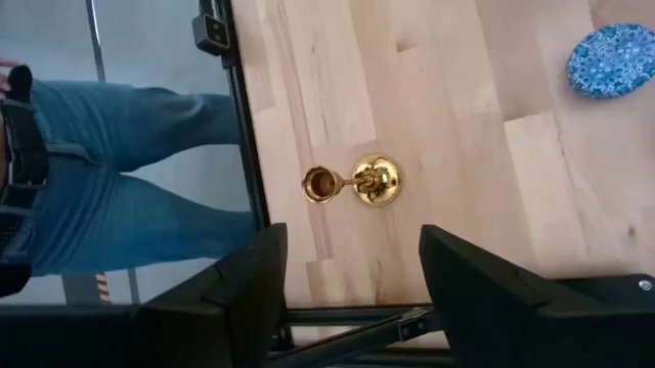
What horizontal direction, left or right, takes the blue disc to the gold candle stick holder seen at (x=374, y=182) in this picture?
left
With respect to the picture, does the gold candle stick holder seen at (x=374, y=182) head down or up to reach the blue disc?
up
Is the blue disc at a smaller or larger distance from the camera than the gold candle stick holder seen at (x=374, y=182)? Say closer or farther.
closer
